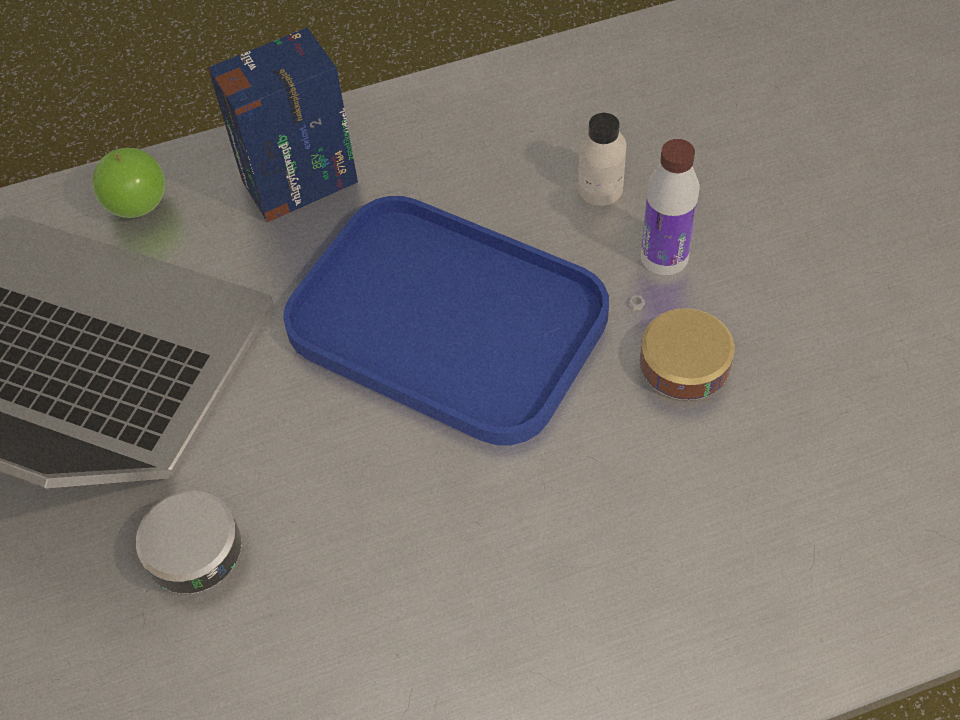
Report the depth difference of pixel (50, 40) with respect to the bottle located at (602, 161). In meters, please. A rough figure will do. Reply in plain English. From the viewpoint, pixel (50, 40) is farther than the bottle located at (602, 161) by approximately 1.5 m.
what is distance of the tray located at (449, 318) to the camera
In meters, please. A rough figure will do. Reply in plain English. Along the camera's viewing axis, the tray located at (449, 318) is 1.2 m out.
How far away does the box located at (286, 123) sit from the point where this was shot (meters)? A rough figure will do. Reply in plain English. From where the picture was taken, the box located at (286, 123) is about 1.2 m away.
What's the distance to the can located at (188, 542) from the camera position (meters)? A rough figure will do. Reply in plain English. In camera coordinates, the can located at (188, 542) has a depth of 1.1 m.
